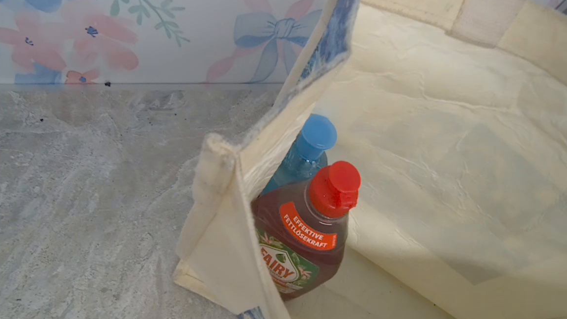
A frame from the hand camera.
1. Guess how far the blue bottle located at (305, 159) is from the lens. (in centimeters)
approx. 27.2 centimeters
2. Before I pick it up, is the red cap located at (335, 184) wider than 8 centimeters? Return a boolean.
false
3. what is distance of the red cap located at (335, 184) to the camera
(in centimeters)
approx. 19.8 centimeters
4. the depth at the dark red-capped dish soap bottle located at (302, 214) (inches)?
approx. 8.8 inches
